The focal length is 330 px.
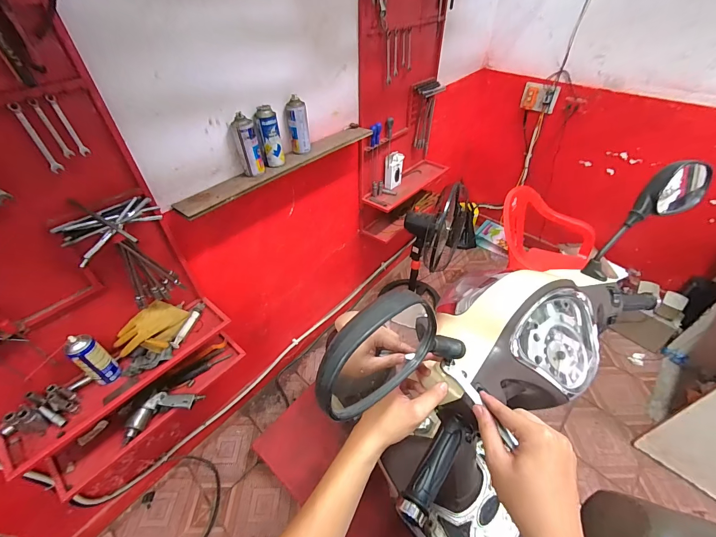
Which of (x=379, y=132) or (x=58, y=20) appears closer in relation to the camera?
(x=58, y=20)

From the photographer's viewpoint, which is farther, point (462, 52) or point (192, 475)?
point (462, 52)

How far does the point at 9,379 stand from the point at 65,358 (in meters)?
0.110

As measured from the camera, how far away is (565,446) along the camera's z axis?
0.312 metres

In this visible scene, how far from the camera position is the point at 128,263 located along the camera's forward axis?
82.3cm

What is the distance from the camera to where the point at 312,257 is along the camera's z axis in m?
1.506

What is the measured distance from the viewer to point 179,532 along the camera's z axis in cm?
120.2

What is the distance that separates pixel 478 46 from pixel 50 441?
2427mm

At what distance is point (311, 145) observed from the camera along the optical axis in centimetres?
112.9

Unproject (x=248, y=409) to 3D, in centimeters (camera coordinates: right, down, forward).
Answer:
(-50.7, 65.1, 150.3)

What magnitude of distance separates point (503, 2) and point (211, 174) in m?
1.759

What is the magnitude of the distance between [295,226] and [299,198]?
0.395 ft

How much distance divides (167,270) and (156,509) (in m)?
1.000

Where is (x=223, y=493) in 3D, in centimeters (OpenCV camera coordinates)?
(-53.0, 88.8, 128.3)

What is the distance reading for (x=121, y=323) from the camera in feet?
3.017

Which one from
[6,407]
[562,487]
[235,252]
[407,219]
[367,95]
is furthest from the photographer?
[407,219]

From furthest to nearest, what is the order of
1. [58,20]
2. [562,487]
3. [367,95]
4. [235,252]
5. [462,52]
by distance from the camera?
[462,52] > [367,95] > [235,252] > [58,20] > [562,487]

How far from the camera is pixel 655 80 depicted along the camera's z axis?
1485 millimetres

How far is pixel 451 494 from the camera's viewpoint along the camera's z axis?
94.2 centimetres

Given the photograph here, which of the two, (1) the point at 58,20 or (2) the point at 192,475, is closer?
(1) the point at 58,20

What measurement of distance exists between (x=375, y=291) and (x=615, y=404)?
1.311 m

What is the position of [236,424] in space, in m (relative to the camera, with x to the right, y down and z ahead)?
(-0.545, 0.699, 1.462)

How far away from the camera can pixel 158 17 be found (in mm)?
704
